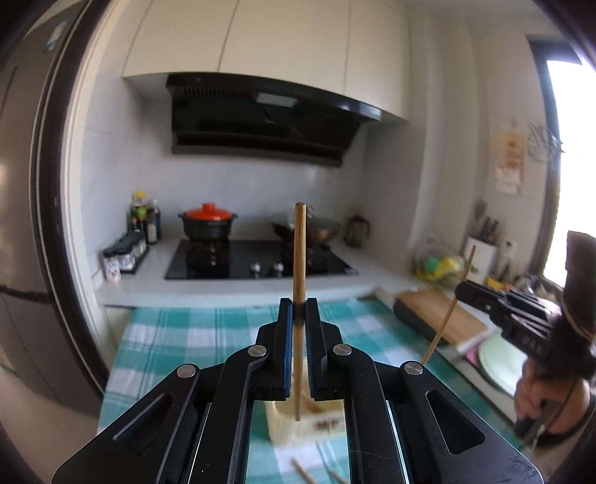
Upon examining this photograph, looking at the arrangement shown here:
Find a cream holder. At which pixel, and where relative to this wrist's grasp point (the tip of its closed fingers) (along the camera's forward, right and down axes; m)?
(287,421), offset (0.129, -0.012, 0.214)

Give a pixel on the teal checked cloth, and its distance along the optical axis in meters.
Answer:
(209, 328), 0.589 meters

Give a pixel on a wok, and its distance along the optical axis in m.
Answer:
[317, 227], 0.933 m

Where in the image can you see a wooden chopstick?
(299, 261)

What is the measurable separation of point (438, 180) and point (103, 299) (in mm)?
1458

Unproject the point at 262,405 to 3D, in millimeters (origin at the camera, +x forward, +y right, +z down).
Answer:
(385, -68, 324)

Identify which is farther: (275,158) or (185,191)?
(275,158)

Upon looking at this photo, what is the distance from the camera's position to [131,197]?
34.49 inches

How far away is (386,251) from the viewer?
112.9cm

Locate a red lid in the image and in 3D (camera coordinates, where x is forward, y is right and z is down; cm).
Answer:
(208,213), at (84.5, -34.0, -12.7)

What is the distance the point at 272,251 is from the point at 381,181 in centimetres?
69.3

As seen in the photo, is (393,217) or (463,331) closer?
(463,331)

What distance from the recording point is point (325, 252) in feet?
3.365

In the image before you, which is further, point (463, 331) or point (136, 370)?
point (463, 331)

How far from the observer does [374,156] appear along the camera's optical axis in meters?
1.196

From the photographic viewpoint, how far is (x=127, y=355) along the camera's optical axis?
1.342 ft

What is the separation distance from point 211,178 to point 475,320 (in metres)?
1.310

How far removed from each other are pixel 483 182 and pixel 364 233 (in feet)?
2.432

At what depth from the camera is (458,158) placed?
33.17 inches

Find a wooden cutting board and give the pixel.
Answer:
(443, 317)

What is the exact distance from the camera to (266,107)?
2.846 feet

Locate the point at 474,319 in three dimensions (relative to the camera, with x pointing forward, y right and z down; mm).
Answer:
(595, 619, 255)

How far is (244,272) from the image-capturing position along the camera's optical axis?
2.748ft
